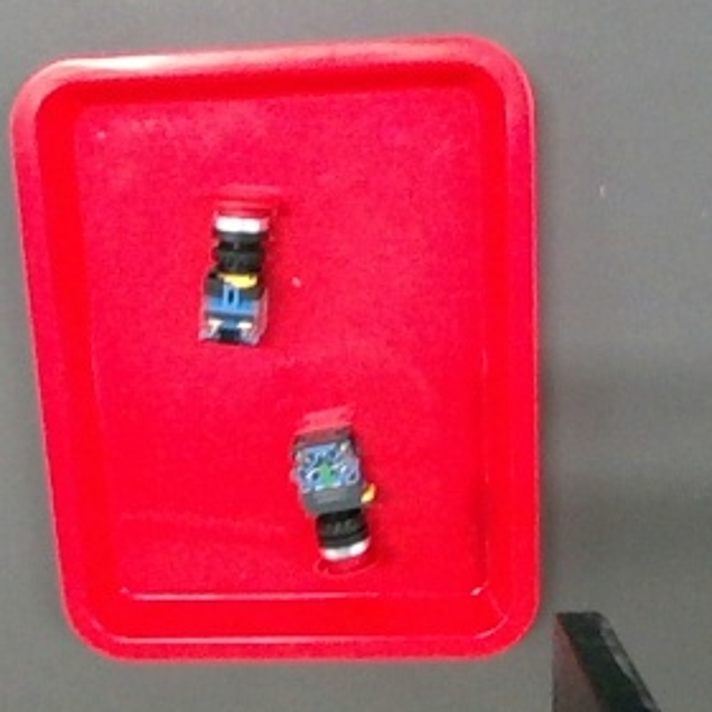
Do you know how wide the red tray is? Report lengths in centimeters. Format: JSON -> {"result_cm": 26.8}
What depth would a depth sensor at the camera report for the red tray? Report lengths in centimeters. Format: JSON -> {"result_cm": 52.3}
